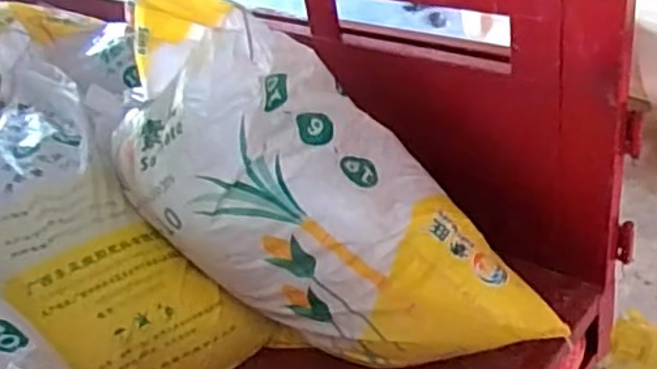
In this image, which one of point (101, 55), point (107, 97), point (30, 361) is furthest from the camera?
point (101, 55)

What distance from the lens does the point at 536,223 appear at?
50.38 inches

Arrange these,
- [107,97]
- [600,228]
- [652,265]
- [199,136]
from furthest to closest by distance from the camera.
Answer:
1. [652,265]
2. [107,97]
3. [600,228]
4. [199,136]

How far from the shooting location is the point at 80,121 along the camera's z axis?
137.8 centimetres

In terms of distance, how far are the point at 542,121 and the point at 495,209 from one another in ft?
0.649

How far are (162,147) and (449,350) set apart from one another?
54.9cm

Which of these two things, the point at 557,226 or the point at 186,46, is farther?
the point at 557,226

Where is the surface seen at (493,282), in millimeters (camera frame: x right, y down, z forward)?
(253, 150, 1092)

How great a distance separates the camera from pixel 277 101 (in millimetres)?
1119

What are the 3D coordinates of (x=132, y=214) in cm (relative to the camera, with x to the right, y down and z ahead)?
(-31.1, 4.9, 118.5)

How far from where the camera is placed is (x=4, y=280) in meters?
1.091

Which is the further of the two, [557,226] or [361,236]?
[557,226]

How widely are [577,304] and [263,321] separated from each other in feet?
1.842

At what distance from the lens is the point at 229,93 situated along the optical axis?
1067mm

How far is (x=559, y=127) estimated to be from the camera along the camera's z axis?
3.889 ft

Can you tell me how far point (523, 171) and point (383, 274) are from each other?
13.41 inches

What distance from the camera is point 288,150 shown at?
1.094 metres

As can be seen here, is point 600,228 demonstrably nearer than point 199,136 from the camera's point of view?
No

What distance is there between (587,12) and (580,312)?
529 mm

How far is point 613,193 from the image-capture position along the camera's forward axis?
3.858ft

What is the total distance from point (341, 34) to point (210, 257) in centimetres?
57.2

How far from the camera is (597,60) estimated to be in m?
1.086

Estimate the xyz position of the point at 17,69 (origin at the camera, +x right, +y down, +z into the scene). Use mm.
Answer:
(-634, -234, 1552)
